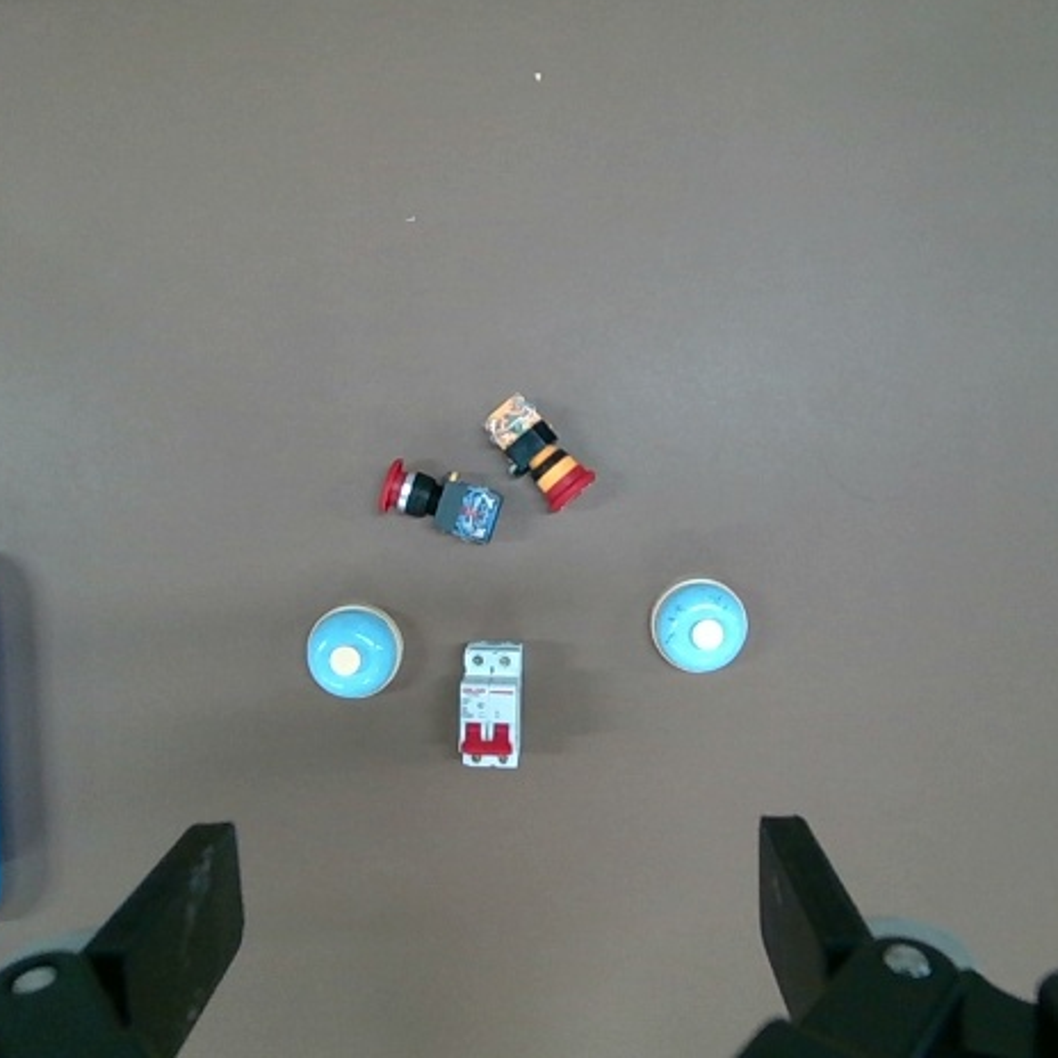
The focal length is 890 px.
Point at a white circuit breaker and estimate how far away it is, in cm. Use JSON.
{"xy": [493, 660], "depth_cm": 56.8}
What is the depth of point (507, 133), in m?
0.590
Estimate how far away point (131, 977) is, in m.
0.113
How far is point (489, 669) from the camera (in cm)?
56.5
